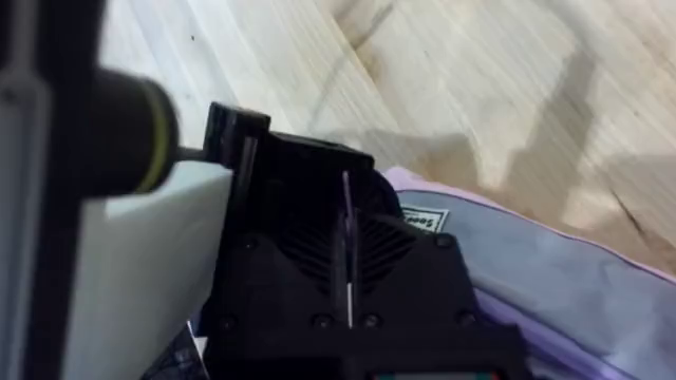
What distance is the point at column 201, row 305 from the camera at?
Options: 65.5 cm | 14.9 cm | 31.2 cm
14.9 cm
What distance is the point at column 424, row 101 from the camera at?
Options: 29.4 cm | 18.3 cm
29.4 cm
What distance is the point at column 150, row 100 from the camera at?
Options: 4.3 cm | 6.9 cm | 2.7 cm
6.9 cm
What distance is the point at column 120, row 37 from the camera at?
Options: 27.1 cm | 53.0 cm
53.0 cm
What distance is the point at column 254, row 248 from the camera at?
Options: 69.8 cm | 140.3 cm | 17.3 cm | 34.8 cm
17.3 cm
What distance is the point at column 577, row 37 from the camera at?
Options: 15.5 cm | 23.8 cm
23.8 cm
